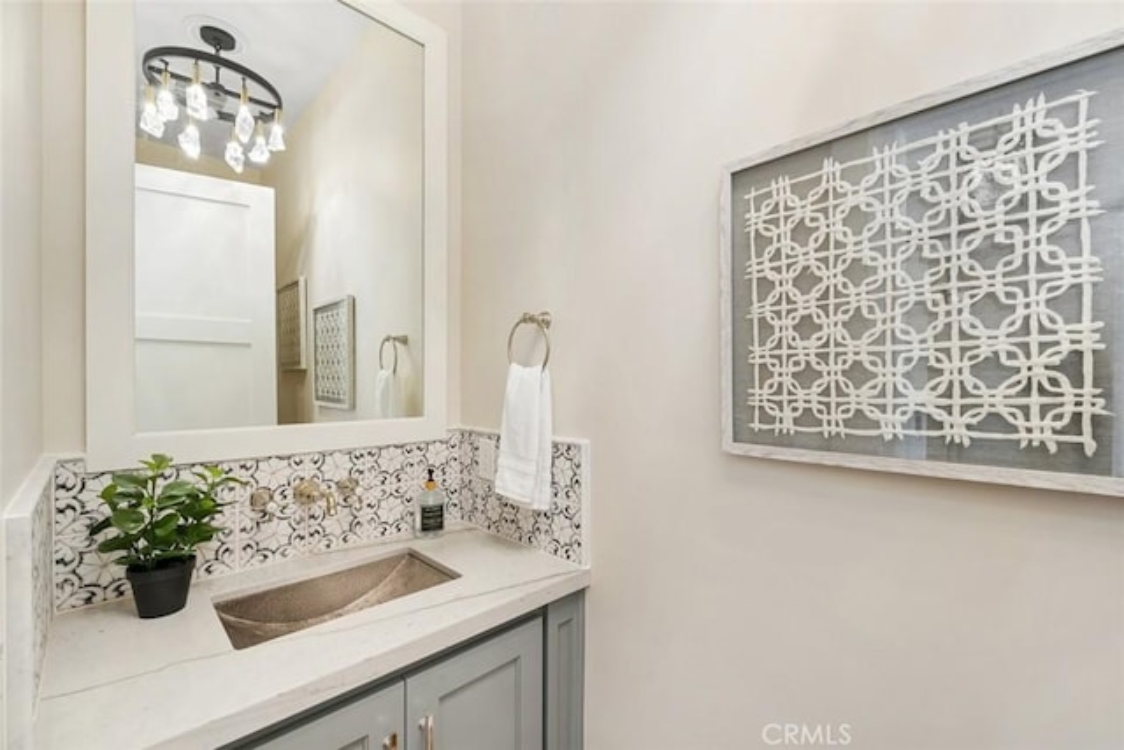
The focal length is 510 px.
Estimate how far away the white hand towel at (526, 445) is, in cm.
132.7
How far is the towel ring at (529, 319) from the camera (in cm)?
137.3
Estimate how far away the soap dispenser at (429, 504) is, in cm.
151.4
